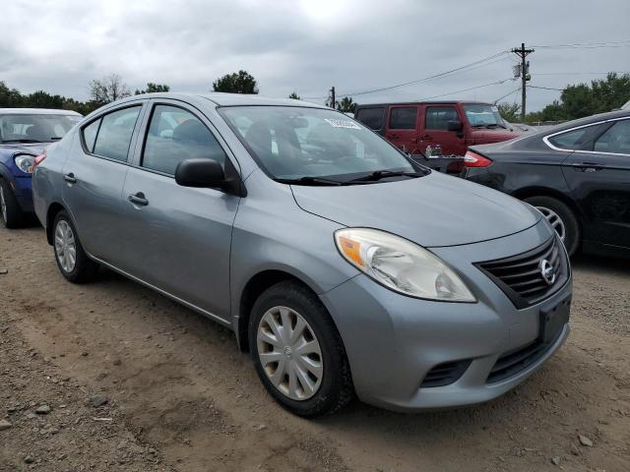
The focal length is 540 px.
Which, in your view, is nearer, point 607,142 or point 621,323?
point 621,323

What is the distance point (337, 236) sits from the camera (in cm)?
243

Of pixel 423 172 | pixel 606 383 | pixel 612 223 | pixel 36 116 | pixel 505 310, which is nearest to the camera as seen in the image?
pixel 505 310

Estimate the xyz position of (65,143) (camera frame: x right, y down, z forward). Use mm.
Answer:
(-2150, -802, 4676)

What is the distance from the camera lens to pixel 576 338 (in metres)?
3.55

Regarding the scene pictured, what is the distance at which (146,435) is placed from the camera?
257 cm

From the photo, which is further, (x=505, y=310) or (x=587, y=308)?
(x=587, y=308)

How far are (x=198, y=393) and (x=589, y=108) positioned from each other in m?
72.6

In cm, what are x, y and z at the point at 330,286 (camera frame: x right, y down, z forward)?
(7, 22, 234)

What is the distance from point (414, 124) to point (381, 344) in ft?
31.3

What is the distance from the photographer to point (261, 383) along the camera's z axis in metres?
3.02

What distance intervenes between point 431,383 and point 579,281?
2.99 m

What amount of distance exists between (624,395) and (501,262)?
47.1 inches

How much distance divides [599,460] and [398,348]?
41.8 inches

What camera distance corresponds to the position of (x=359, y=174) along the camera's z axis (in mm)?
3160

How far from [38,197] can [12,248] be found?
5.09ft

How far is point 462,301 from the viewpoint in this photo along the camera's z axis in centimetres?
226

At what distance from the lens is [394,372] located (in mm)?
2260

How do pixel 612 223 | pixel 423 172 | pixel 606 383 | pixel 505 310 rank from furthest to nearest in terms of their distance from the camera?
pixel 612 223 → pixel 423 172 → pixel 606 383 → pixel 505 310

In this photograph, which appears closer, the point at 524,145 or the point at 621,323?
the point at 621,323

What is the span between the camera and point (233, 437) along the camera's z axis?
256 centimetres

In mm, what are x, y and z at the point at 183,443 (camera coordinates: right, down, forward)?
(-608, 963, 2510)

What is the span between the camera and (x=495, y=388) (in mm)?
2363
